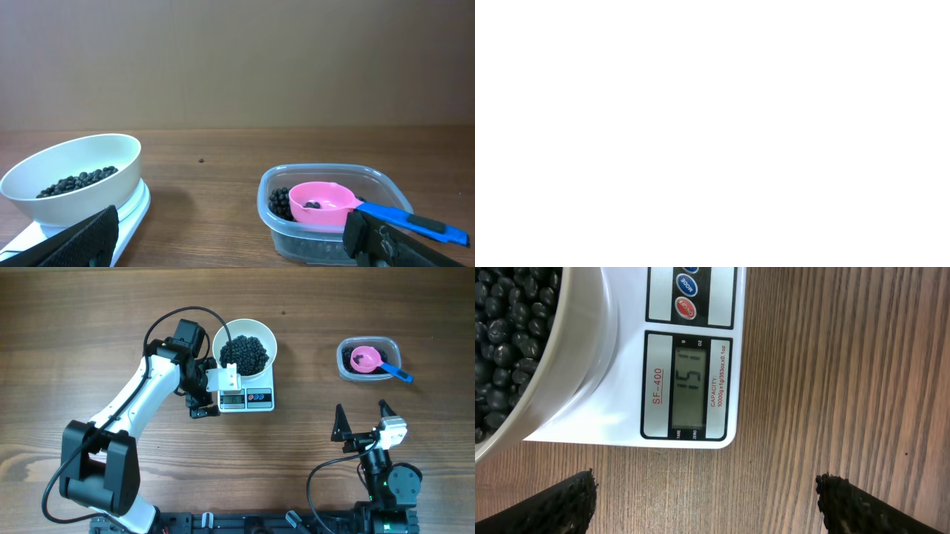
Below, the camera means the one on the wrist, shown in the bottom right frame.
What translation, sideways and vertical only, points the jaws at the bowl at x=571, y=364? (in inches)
Left by 2.1 inches, then up by 1.8 inches.
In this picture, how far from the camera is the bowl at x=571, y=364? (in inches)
3.5 inches.
